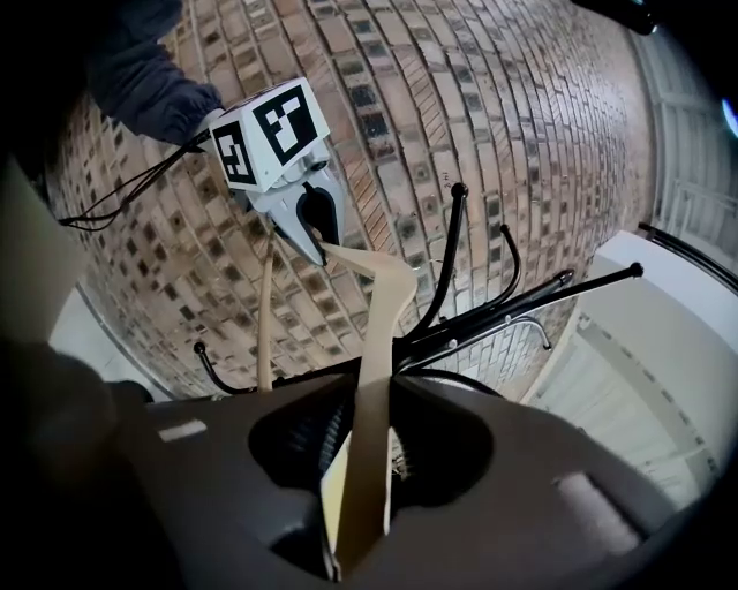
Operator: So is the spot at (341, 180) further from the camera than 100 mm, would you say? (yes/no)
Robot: Yes
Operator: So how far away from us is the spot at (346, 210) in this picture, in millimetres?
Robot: Around 333 mm.
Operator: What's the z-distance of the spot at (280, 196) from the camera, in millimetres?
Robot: 154 mm from the camera.
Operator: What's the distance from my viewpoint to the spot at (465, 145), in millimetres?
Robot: Maybe 289 mm.
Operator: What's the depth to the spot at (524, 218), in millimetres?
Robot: Around 389 mm.
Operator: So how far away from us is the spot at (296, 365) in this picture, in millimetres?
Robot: Approximately 536 mm.
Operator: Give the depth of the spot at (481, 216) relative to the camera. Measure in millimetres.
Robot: 375 mm or so.
